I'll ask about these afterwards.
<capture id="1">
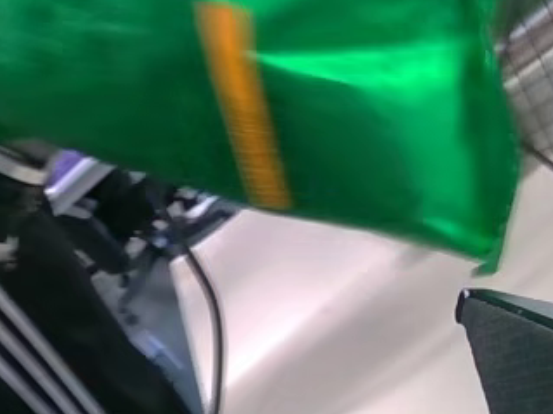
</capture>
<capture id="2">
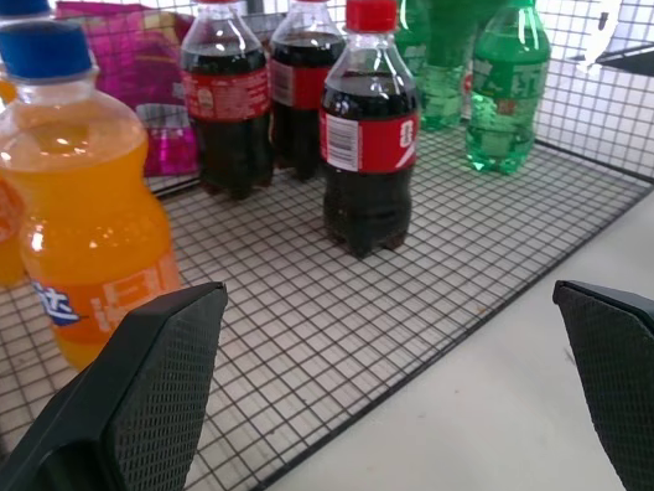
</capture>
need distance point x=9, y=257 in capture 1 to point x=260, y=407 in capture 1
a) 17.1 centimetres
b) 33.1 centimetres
a) 17.1 centimetres
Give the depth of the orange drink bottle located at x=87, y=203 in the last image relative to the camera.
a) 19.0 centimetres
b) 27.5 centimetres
a) 19.0 centimetres
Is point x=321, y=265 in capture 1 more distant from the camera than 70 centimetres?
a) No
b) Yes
a) No
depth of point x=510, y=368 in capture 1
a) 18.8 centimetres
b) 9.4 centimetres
b) 9.4 centimetres
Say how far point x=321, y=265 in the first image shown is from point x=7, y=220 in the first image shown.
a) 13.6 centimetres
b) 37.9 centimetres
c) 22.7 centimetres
c) 22.7 centimetres
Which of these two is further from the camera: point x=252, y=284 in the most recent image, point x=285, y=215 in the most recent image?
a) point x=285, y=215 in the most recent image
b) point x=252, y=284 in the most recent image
a) point x=285, y=215 in the most recent image
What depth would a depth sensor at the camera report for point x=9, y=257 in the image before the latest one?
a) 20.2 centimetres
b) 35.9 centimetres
b) 35.9 centimetres
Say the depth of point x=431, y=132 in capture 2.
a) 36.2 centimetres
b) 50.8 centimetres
b) 50.8 centimetres
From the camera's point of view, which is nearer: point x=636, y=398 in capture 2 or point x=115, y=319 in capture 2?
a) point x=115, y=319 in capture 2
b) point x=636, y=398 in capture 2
b) point x=636, y=398 in capture 2
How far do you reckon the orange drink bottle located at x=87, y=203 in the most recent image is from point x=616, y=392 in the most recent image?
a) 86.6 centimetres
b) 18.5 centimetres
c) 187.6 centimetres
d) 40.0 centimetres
b) 18.5 centimetres
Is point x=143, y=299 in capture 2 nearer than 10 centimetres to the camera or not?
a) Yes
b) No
b) No
